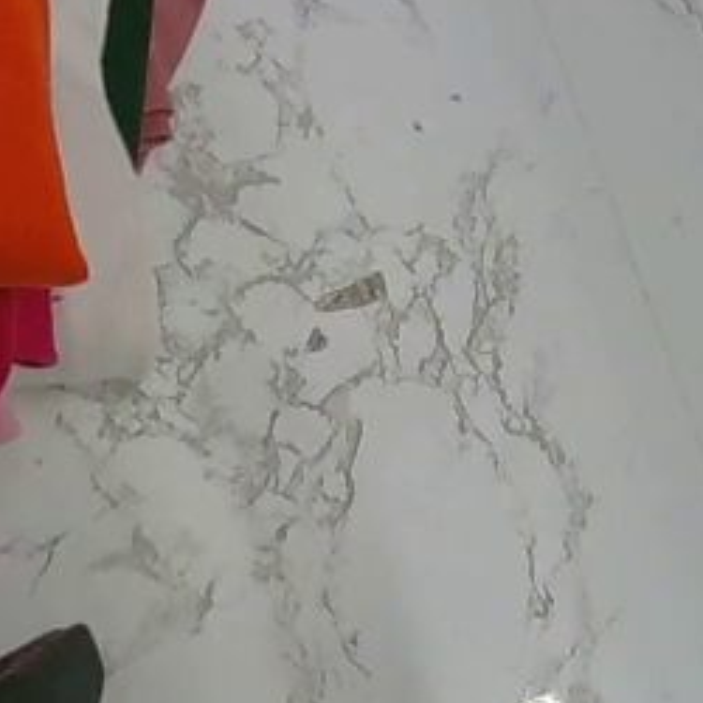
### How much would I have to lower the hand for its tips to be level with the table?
approximately 12 centimeters

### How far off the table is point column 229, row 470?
approximately 0 centimeters

